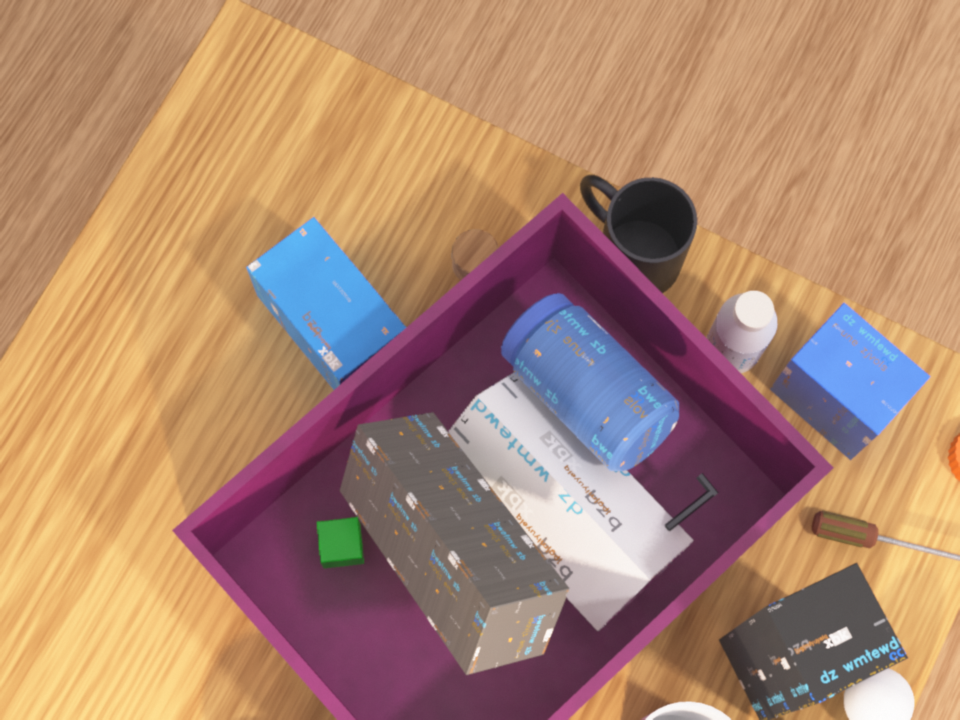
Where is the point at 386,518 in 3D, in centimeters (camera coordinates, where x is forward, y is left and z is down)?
(123.5, 6.9, 11.8)

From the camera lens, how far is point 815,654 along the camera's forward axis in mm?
1127

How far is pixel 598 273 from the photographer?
1.35 m

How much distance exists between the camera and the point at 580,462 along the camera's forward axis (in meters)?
1.29

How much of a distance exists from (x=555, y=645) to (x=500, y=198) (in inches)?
15.21

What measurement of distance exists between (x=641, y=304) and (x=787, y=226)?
3.159ft

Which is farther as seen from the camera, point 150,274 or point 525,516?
point 150,274

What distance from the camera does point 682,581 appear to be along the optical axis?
135.1 cm

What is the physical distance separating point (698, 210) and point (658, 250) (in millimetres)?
828

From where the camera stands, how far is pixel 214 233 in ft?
4.69

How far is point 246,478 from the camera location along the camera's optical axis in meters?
1.25

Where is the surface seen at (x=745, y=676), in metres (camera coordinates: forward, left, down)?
(1.302, -0.208, 0.248)

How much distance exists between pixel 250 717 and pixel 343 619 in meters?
0.11

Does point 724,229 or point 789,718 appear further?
point 724,229

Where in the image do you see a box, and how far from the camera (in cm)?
[568,500], 126.7 cm

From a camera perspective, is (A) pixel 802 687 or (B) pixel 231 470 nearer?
(A) pixel 802 687

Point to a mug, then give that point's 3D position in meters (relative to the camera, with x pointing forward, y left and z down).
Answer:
(646, 224), at (1.432, -0.143, -0.117)

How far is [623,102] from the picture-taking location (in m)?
2.28

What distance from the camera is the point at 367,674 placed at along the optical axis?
1.33 metres
